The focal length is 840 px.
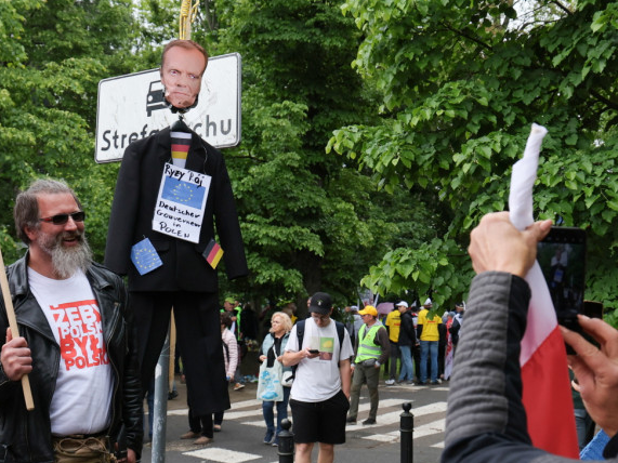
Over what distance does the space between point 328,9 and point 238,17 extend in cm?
244

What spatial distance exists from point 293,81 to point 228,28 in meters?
2.07

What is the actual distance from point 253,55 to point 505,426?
65.5 ft

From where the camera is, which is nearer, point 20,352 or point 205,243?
point 20,352

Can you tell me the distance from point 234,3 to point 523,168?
19.9m

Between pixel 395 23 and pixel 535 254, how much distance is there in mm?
6111

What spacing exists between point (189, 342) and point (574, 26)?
14.7 ft

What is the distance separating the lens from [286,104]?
62.5 feet

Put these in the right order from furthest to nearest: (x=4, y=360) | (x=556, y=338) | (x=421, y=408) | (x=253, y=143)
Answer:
(x=253, y=143), (x=421, y=408), (x=4, y=360), (x=556, y=338)

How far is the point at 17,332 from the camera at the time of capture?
3.33m

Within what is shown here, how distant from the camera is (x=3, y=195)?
13720 mm

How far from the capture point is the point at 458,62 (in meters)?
7.70

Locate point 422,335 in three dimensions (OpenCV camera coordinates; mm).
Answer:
(2856, 2625, 21127)

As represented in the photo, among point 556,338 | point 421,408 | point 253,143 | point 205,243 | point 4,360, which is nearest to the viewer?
point 556,338

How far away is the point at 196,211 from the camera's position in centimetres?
403

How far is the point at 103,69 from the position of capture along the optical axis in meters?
19.9

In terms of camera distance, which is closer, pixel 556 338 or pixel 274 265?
pixel 556 338

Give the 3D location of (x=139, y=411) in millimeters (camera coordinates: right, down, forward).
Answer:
(-773, 820, 3830)

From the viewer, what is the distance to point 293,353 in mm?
8690

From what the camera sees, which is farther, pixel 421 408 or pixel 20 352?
pixel 421 408

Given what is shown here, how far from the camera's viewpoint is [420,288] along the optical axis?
23.8ft

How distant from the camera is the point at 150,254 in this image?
3894mm

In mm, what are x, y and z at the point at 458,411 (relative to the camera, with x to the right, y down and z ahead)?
(246, 297, 1383)
